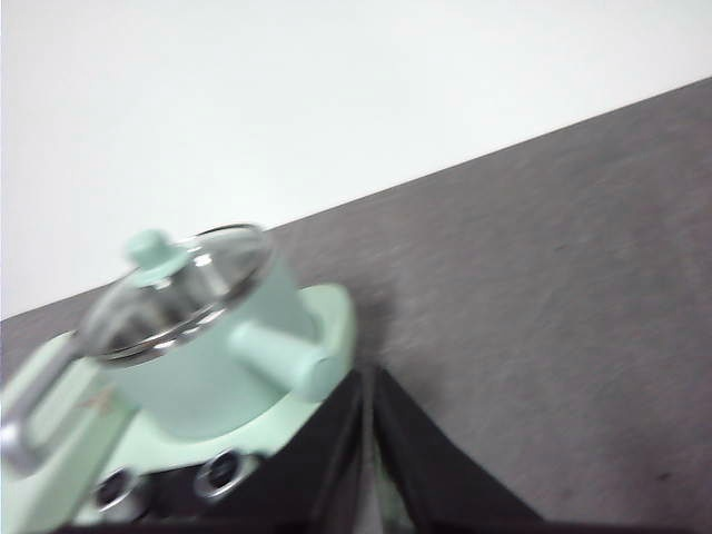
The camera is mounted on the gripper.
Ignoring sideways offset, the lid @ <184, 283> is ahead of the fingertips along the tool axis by 23.7 centimetres.
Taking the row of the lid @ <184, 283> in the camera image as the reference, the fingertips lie below it.
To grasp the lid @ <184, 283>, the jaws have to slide left.
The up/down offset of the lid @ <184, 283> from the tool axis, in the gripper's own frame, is 7.4 centimetres down.
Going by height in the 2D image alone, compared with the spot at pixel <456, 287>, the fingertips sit lower.
